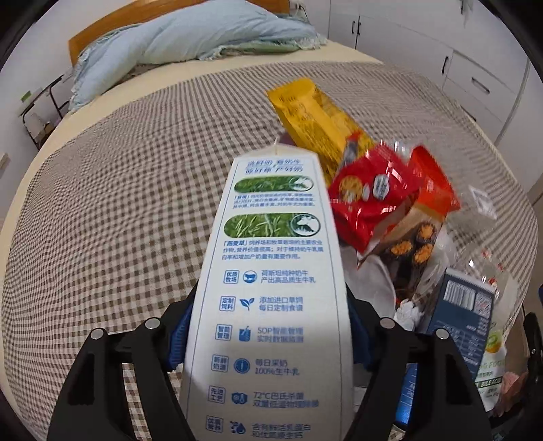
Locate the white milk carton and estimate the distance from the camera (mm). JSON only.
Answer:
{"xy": [271, 288], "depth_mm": 94}

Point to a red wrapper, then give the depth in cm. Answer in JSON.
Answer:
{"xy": [369, 200], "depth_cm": 17.1}

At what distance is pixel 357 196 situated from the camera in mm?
178

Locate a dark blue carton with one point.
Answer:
(465, 305)

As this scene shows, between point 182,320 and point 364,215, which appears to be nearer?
point 182,320

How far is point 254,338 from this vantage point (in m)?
0.08

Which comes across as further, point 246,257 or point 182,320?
point 246,257

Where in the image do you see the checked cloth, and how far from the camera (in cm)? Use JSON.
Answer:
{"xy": [118, 203], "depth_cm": 25.0}

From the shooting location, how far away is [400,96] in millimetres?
432

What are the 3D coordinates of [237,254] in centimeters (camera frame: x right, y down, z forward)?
(-1.8, 1.3, 10.7)

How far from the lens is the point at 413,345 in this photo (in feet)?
0.21

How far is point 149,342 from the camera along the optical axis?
64 mm

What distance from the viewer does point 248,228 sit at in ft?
0.38

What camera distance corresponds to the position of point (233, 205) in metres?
0.13

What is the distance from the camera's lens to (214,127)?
13.16 inches

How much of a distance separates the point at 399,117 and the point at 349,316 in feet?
1.59

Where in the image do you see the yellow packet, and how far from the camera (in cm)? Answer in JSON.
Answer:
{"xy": [312, 115], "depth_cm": 21.1}

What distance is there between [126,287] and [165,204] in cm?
11.5

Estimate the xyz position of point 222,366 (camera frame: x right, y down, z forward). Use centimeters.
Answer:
(-2.0, 5.6, 7.1)

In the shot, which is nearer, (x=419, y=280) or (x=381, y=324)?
(x=381, y=324)

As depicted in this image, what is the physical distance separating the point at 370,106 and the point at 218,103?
13.71 inches

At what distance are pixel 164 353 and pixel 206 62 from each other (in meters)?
0.98

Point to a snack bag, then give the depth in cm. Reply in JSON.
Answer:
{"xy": [413, 244], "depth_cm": 15.1}
